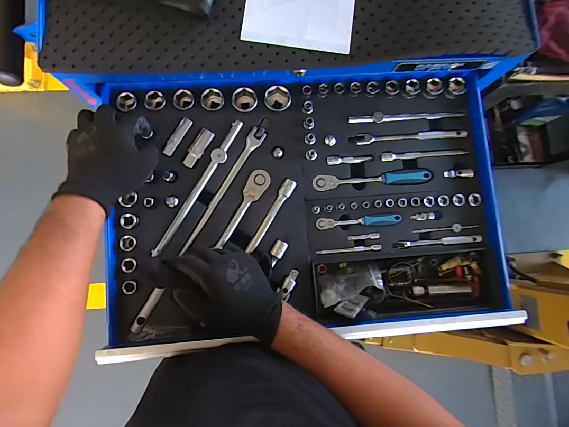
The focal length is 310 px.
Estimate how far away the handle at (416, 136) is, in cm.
50.5
